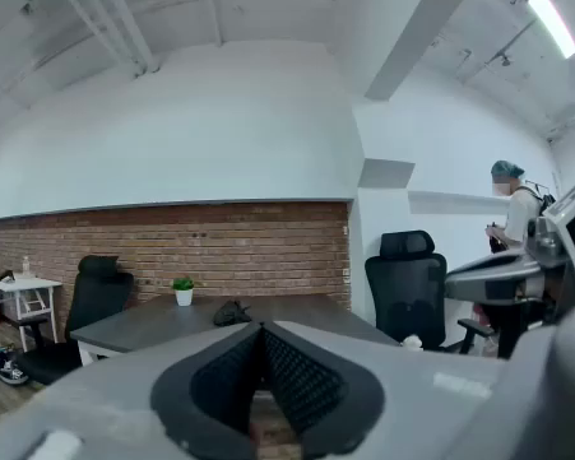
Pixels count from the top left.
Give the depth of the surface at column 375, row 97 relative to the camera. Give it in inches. Around 47.0 in
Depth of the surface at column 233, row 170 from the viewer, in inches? Around 47.2 in
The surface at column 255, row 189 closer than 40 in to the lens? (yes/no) No
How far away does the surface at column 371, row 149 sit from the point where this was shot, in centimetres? Around 112.8 cm
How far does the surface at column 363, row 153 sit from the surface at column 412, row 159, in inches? Around 15.0 in
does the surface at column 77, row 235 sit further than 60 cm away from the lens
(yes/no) Yes
